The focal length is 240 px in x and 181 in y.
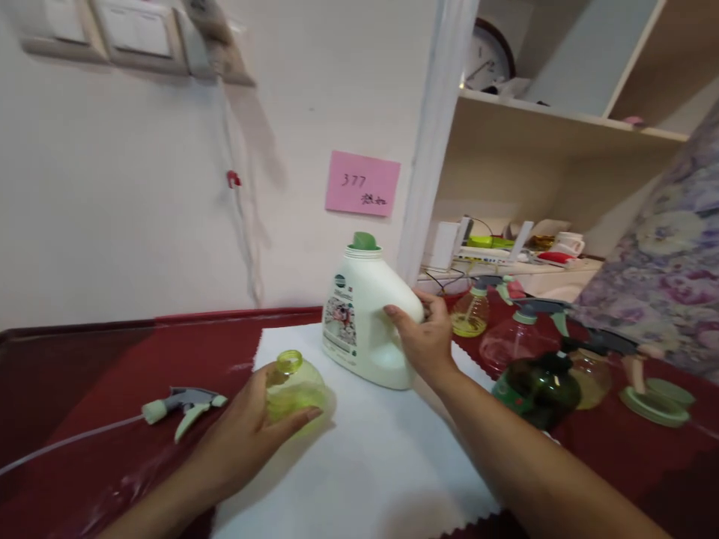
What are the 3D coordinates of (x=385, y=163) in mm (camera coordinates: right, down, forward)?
(50, -271, 453)

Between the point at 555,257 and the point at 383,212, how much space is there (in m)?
0.718

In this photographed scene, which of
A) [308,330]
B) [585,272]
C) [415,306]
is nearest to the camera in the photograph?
[415,306]

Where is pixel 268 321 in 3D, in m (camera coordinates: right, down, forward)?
(-0.208, 0.155, 0.545)

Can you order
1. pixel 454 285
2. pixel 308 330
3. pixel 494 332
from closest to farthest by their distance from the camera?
1. pixel 494 332
2. pixel 308 330
3. pixel 454 285

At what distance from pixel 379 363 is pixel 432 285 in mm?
349

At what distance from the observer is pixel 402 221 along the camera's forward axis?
0.520m

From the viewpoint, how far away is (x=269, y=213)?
0.458 metres

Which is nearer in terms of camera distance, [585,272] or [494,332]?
[494,332]

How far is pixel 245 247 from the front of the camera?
482mm

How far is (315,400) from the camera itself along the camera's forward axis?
0.318m

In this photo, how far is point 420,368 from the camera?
26.9 cm

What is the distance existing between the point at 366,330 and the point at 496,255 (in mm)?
665

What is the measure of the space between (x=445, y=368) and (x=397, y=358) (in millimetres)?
88

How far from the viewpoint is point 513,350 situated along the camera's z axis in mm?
410

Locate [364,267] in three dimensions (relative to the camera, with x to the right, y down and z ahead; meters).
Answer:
(0.007, -0.004, 0.326)

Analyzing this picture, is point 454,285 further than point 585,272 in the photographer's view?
No

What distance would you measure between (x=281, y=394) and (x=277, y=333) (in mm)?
199

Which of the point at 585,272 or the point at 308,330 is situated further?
the point at 585,272

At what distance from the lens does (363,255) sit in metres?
0.332

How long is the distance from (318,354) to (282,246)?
0.941 feet

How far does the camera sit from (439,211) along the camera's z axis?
108.8cm

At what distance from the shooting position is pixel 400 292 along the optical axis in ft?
1.050
